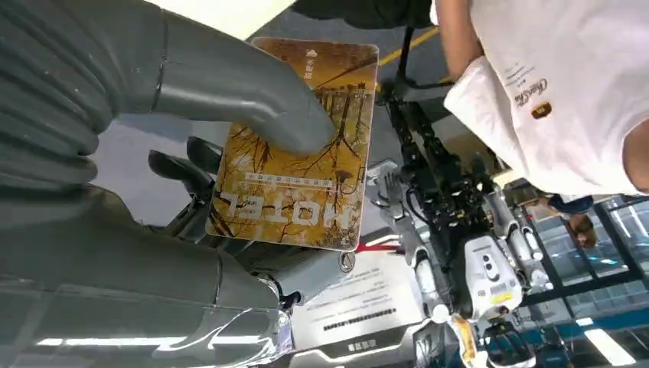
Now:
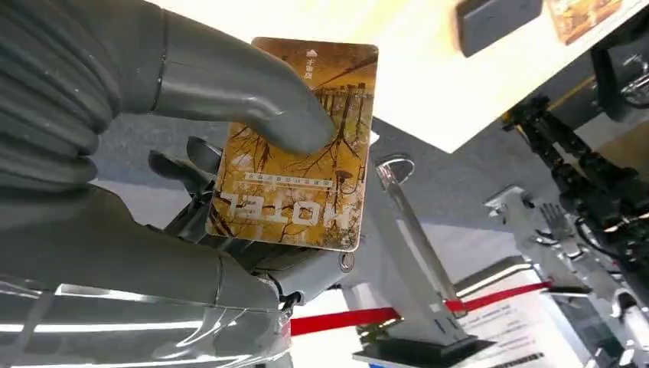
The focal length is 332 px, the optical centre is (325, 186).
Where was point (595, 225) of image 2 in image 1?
[420, 195]
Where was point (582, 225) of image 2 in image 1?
[411, 194]
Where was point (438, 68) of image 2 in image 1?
out of view
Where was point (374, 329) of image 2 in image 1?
hidden
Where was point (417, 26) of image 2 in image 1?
out of view
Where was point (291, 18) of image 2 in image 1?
out of view
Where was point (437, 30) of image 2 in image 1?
out of view
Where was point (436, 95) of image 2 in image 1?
out of view
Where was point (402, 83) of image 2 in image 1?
out of view
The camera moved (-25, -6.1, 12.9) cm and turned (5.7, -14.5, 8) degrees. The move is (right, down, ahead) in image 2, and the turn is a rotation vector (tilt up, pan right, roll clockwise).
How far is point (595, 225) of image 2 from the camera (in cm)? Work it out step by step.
Match in image 1: (420, 195)
Lens distortion: small
Without the rotation = (420, 195) rotated by (-5.7, 14.5, -8) degrees = (524, 210)
Parallax in x = 524 - 595 = -71 px
Pixels from centre = 524 - 325 = 199 px
Depth = (focal length * move right - pixels from centre * move ahead) / parallax = (332 * (-25) - 199 * 12.9) / (-71) = (-8300 - 2567.1) / (-71) = -10867.1 / (-71) = 153.1 cm
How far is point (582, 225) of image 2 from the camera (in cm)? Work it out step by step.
Match in image 1: (411, 194)
Lens distortion: small
Without the rotation = (411, 194) rotated by (-5.7, 14.5, -8) degrees = (513, 210)
Parallax in x = 513 - 582 = -69 px
Pixels from centre = 513 - 325 = 188 px
Depth = (focal length * move right - pixels from centre * move ahead) / parallax = (332 * (-25) - 188 * 12.9) / (-69) = (-8300 - 2425.2) / (-69) = -10725.2 / (-69) = 155.4 cm
